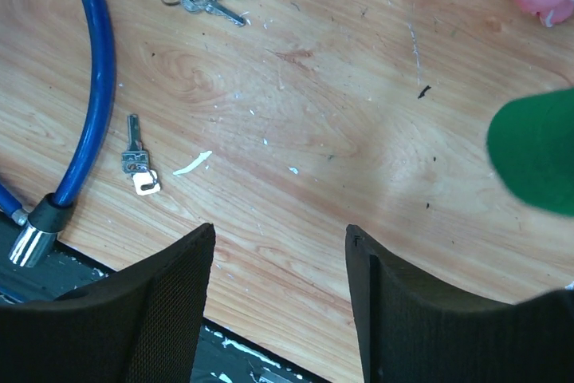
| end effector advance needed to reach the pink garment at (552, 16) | 10.1 centimetres. |
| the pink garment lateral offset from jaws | Right by 13.9 centimetres. |
